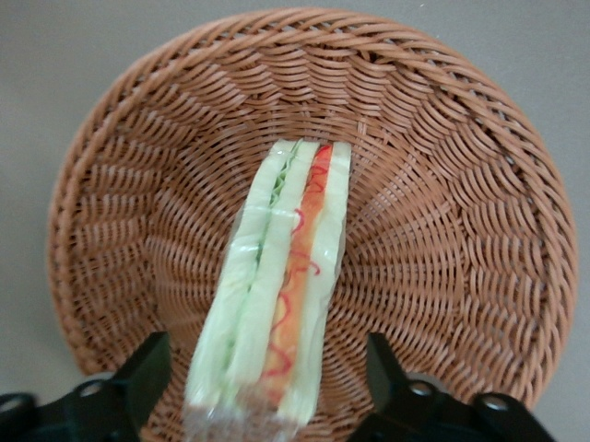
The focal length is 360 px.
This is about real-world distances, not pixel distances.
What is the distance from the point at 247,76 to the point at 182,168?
7.7cm

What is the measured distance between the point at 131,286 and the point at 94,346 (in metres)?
0.043

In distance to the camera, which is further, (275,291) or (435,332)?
(435,332)

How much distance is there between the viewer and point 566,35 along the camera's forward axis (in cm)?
20.1

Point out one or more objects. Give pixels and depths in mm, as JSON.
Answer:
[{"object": "basket", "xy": [442, 183], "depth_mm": 216}, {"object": "sandwich", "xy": [280, 277], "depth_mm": 153}]

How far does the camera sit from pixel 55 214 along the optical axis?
20.5 centimetres

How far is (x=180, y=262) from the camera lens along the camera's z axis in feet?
0.814

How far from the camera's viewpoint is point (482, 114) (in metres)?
0.171

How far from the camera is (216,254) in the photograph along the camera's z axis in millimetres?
244

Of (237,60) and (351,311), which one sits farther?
(351,311)

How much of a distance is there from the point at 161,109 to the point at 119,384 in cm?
14.7

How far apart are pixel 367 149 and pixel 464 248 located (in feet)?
0.284

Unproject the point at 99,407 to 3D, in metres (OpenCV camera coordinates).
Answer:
(-0.055, 0.050, 0.098)

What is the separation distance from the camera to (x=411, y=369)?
0.243 meters

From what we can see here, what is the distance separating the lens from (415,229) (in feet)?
0.740

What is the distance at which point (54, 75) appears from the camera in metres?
0.246

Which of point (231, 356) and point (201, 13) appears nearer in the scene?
point (231, 356)

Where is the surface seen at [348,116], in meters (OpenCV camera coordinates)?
(0.031, -0.065, 0.213)
